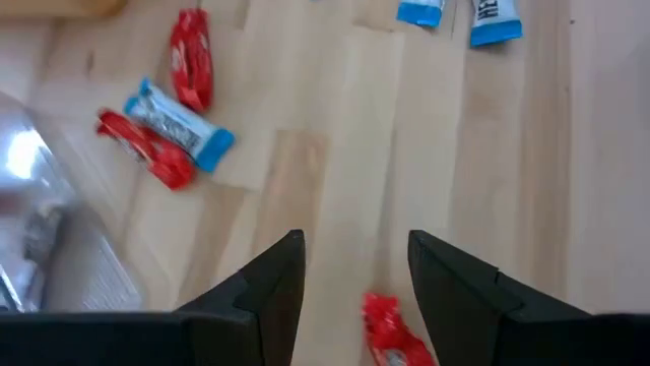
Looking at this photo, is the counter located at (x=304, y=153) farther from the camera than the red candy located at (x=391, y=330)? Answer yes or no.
Yes.
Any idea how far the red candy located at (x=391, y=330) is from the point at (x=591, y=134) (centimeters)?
Looks like 19.2 cm.
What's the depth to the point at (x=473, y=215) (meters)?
About 0.224 m.
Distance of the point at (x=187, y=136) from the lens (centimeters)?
Around 24.0 cm.
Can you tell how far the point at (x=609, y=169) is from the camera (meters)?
I'd estimate 0.221 m.
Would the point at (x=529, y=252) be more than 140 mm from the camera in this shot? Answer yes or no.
Yes.
